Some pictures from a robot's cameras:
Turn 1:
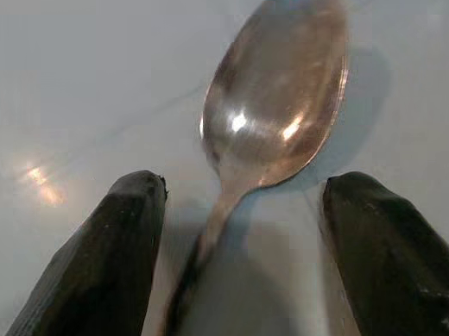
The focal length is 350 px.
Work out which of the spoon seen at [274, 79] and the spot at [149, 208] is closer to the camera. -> The spot at [149, 208], I think.
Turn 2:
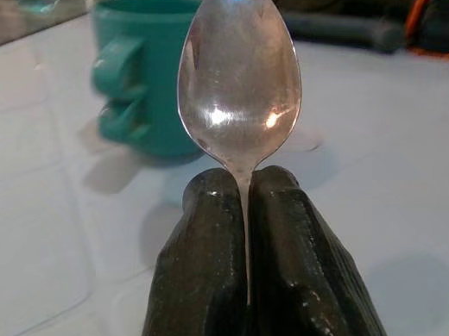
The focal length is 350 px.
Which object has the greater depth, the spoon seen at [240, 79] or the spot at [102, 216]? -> The spot at [102, 216], by depth.
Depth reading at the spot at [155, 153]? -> Around 20.2 cm.
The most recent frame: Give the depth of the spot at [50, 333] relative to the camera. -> It's about 12.2 cm away.
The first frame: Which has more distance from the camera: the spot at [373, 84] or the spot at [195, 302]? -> Farther: the spot at [373, 84]
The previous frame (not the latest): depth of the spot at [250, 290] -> Looks like 9.8 cm.
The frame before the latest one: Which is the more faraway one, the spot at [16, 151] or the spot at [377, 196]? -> The more distant is the spot at [16, 151].
